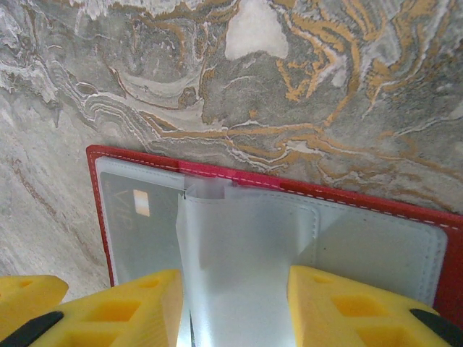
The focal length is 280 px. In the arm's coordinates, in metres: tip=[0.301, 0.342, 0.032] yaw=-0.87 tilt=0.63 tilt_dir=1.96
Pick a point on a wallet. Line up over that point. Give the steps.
Wallet: at (230, 227)
Going straight down, the gripper lands at: (249, 267)
Offset right in the picture ~ -0.006 m
Offset up in the picture ~ 0.017 m
Picture right, in the arm's axes = (cos(yaw), sin(yaw)) = (cos(-0.87), sin(-0.87)) = (0.645, -0.764)
Picture up, in the arm's axes = (-sin(yaw), cos(yaw)) = (0.764, 0.645)
Move = offset right * picture right + offset up * picture up = -0.006 * (0.645, -0.764) + 0.017 * (0.764, 0.645) = (0.009, 0.016) m
New position = tip + move = (0.301, 0.342) + (0.009, 0.016) = (0.310, 0.358) m
Distance to move = sqrt(0.009**2 + 0.016**2) = 0.018 m
Already lined up (within 0.02 m)? 0.018 < 0.02, so yes
